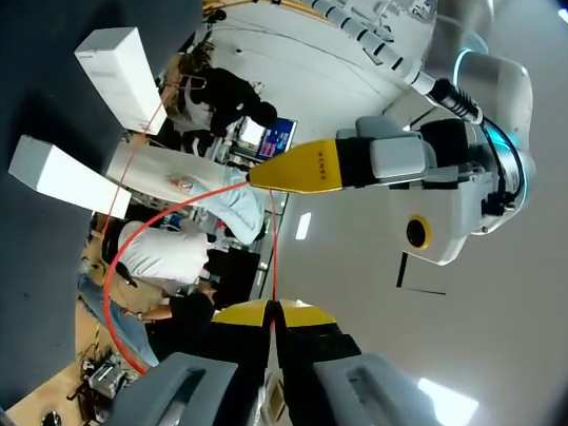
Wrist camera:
Q: How far off is the blocks near (119, 77) from the spot at pixel (234, 172)?
A: 99.8 centimetres
Q: depth of the blocks near (119, 77)
A: 23.7 centimetres
Q: the spot at pixel (318, 237) further from lens than the spot at pixel (113, 150)
A: yes
Q: the depth at the spot at pixel (234, 172)?
A: 123.5 centimetres
Q: please estimate depth for the spot at pixel (363, 100)
A: 277.3 centimetres
Q: Give me the range from the camera to the spot at pixel (143, 165).
A: 102.7 centimetres
Q: What's the z-distance of the spot at pixel (394, 177) from the camera?
A: 10.8 centimetres
Q: Does the gap between the lens and the spot at pixel (345, 92) exceed 500 centimetres?
A: no
